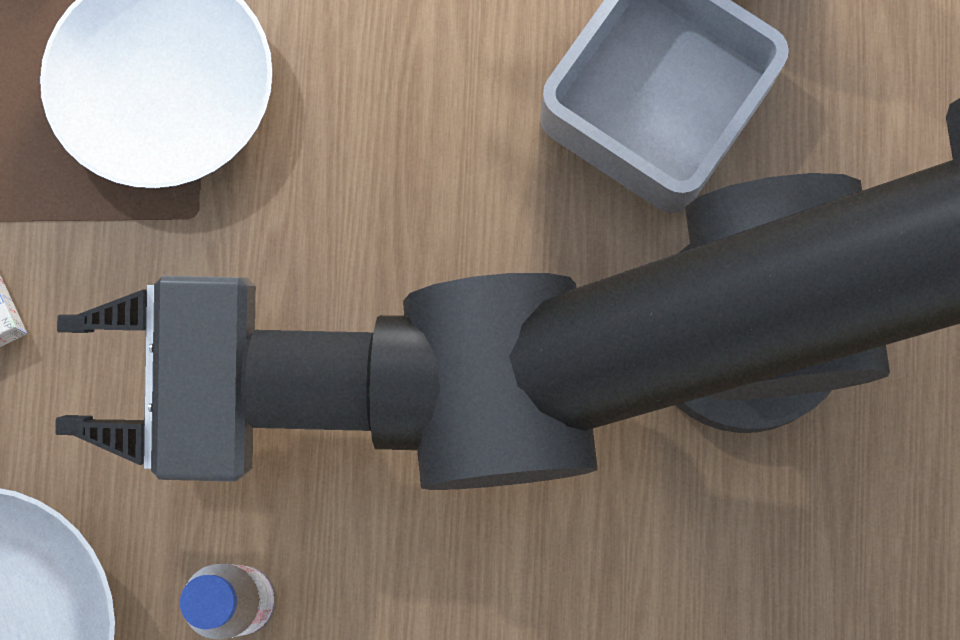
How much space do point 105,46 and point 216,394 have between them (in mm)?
303

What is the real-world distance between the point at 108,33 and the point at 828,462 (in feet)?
1.836

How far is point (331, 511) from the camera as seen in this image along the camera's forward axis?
0.983 meters

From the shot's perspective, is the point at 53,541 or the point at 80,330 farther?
the point at 53,541

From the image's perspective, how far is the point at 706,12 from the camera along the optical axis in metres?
1.007

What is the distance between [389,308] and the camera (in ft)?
3.301

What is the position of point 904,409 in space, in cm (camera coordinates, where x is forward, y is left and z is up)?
(99.3, -27.8, -5.9)

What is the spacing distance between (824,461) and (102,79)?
54.5 cm

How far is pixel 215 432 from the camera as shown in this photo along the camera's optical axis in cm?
85.8

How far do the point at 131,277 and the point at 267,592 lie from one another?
0.767ft

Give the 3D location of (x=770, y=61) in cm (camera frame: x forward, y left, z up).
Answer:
(100.2, -19.2, 17.1)

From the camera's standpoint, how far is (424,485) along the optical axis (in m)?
0.847

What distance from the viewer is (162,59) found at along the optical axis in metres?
1.031

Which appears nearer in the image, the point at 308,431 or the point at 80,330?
the point at 80,330

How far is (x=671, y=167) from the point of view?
3.344ft

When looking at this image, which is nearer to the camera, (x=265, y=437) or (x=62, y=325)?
(x=62, y=325)

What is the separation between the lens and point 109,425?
2.843 feet
